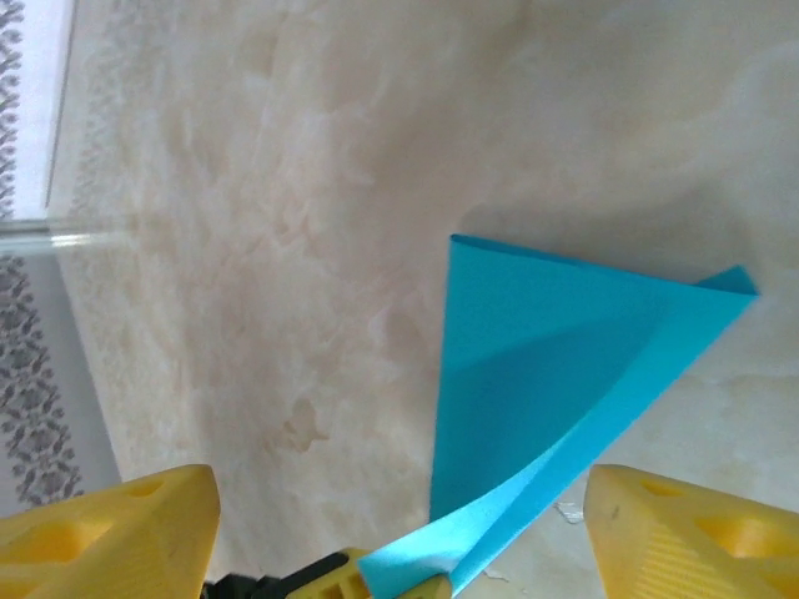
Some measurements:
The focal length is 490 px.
For alignment with the teal paper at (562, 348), what lateral step should the arm take? Reply in plain English. About 48 mm to the right.
Question for the scene: gripper goes 40 mm ahead in its facing direction — is the teal paper still beyond it? Yes or no? yes
